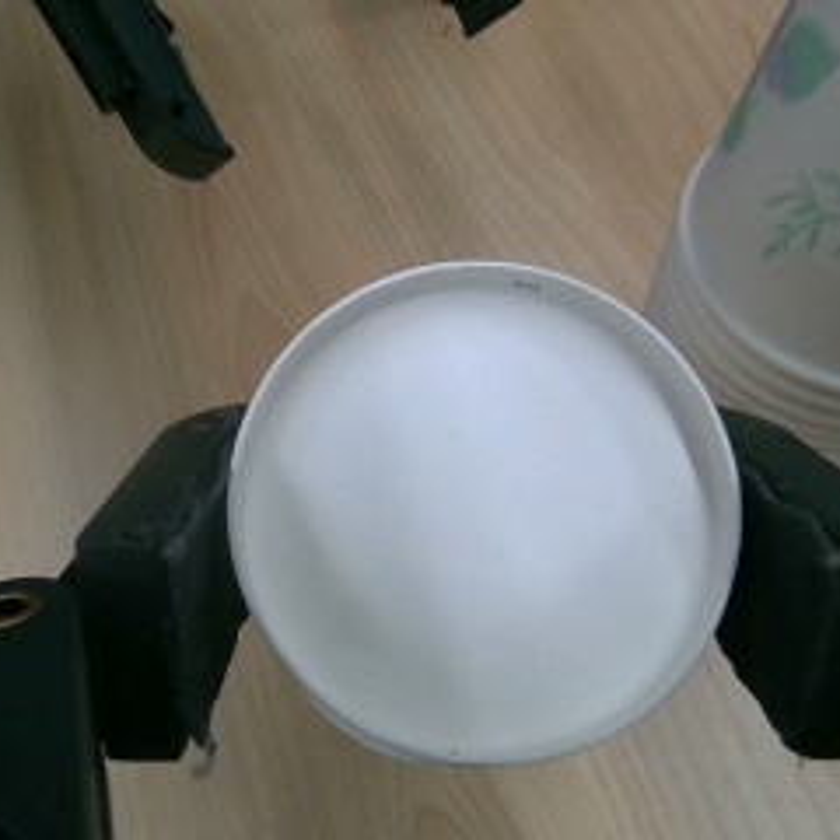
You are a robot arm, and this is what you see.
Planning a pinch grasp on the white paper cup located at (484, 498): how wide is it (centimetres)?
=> 5.3 centimetres
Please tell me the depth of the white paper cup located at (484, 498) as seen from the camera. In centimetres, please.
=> 8.1 centimetres
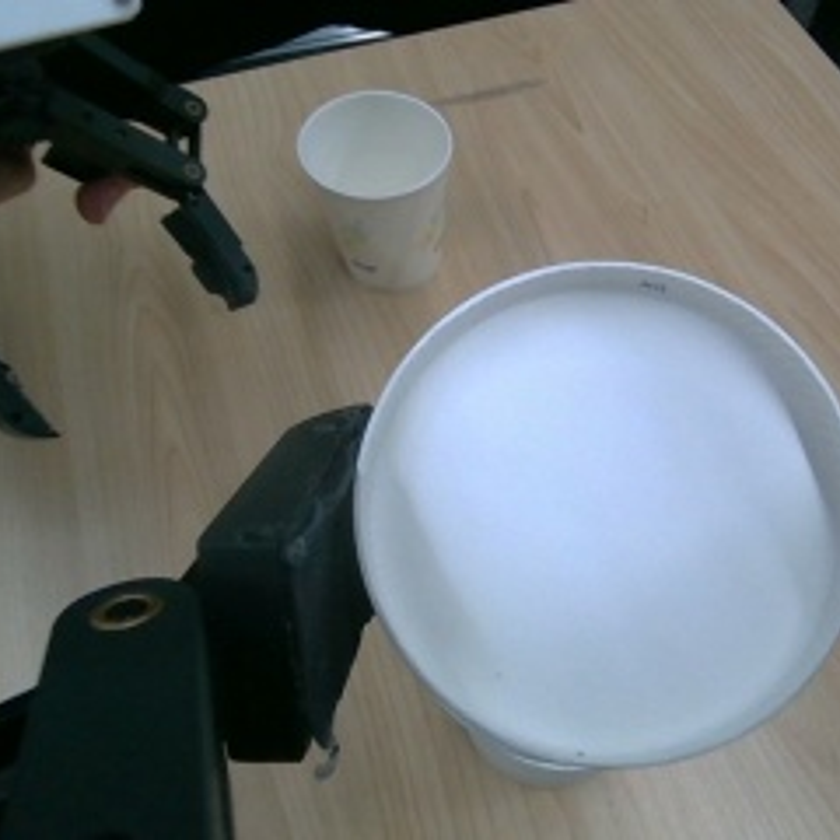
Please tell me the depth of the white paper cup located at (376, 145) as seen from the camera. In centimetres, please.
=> 39.4 centimetres
